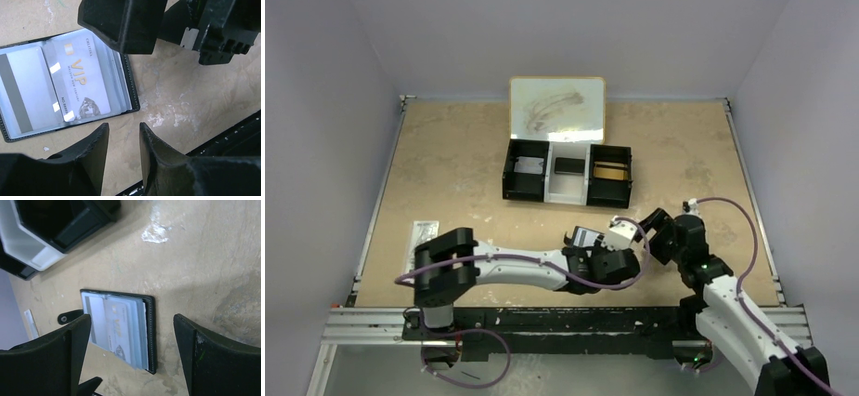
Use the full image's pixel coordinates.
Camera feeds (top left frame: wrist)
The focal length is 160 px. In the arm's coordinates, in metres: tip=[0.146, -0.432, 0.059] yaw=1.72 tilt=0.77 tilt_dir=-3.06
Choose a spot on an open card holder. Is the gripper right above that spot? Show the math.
Open card holder: at (65, 86)
Where the gripper would land: (123, 117)
Gap right in the picture ≈ -0.062 m
Gap up in the picture ≈ 0.038 m
Picture right, in the arm's axes = (cos(yaw), sin(yaw)) = (cos(1.72), sin(1.72)) = (-0.149, 0.989)
Picture up, in the arm's axes = (-sin(yaw), cos(yaw)) = (-0.989, -0.149)
Move = gap right · picture right + gap up · picture up = -0.062 · (-0.149, 0.989) + 0.038 · (-0.989, -0.149) = (-0.028, -0.067) m
Target = tip + move = (0.146, -0.432) + (-0.028, -0.067) = (0.118, -0.499) m
Distance to move = √((-0.028)² + (-0.067)²) = 0.073 m
Lined up (within 0.02 m)? 0.073 ≥ 0.02, so no
